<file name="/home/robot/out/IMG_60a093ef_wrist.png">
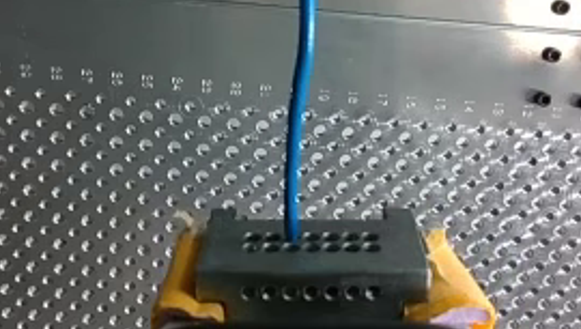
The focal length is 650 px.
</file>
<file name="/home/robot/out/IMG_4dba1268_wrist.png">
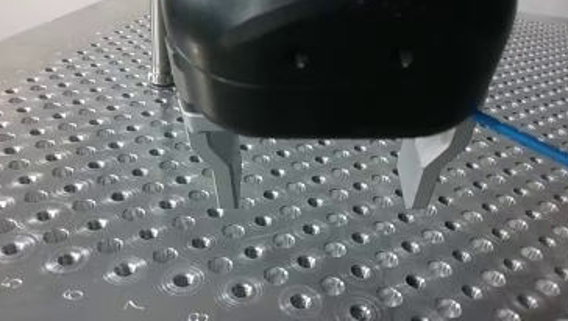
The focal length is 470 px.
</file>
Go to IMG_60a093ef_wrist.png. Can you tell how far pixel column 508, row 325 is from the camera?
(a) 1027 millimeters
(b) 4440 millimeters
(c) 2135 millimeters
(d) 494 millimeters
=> d
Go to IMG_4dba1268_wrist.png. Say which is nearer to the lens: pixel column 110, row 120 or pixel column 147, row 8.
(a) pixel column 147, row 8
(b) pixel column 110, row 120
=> b
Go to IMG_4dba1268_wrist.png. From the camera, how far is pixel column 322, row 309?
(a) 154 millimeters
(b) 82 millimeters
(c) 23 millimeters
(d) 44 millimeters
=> a
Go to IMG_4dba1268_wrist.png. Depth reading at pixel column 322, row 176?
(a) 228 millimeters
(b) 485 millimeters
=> a
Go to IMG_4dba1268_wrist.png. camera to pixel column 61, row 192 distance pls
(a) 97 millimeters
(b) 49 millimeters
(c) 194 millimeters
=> c
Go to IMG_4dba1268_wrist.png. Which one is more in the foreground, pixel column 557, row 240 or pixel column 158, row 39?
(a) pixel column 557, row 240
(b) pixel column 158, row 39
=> a
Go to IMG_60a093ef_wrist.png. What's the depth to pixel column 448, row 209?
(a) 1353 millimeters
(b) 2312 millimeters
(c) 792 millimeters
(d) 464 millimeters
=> d
